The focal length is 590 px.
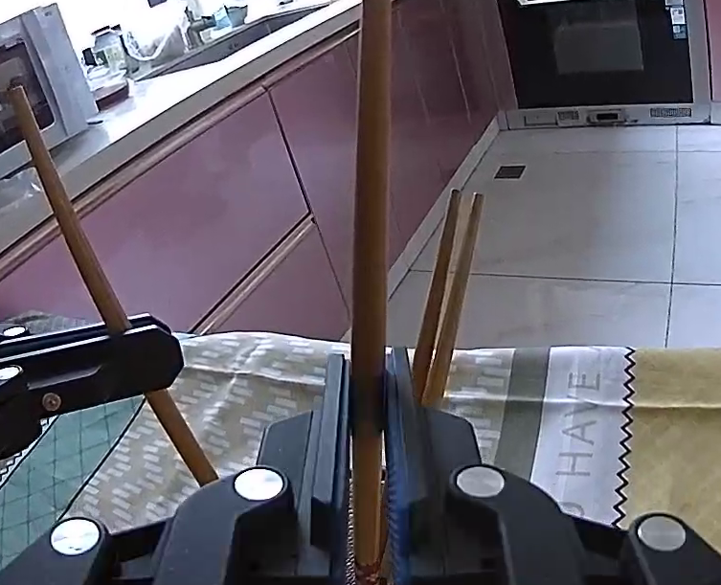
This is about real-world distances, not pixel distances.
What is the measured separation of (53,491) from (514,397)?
0.329 meters

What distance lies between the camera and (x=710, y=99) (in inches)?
74.91

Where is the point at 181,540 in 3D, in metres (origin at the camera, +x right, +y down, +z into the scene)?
(-0.023, 0.032, 0.069)

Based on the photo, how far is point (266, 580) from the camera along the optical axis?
0.070 meters

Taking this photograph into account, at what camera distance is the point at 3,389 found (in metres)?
0.119

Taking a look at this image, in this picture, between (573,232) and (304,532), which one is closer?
(304,532)

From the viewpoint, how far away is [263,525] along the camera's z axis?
0.076 metres

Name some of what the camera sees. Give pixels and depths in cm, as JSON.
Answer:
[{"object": "floor tiles", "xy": [625, 214], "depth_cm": 169.6}]

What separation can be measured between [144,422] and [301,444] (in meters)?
0.366

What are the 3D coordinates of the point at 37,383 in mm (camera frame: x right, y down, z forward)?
(-81, 25, 132)

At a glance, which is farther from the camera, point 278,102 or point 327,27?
point 327,27

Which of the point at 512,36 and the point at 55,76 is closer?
the point at 55,76

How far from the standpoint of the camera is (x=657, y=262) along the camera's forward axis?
1477 mm

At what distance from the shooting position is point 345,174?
1407mm

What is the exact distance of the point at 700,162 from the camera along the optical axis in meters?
1.788

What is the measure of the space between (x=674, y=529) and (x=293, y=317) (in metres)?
1.225

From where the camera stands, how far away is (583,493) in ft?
0.907

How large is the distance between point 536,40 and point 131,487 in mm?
2229
